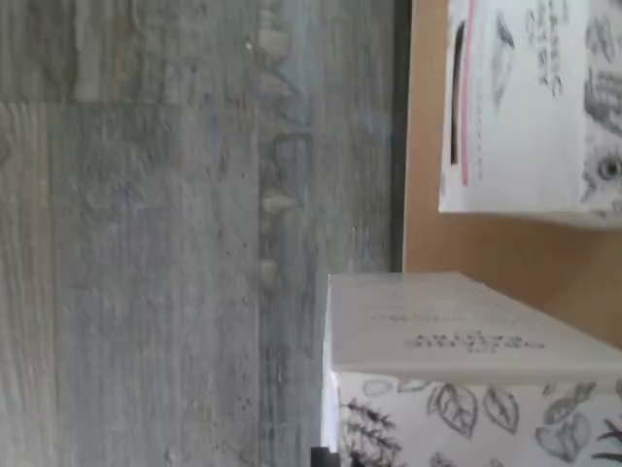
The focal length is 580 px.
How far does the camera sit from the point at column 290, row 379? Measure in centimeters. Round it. 43 cm
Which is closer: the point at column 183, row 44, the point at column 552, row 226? the point at column 552, row 226
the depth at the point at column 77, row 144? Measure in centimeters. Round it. 41 cm
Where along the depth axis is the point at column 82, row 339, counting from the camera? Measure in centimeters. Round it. 42 cm
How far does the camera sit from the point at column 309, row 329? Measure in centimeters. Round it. 42 cm
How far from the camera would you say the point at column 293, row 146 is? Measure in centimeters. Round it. 41 cm
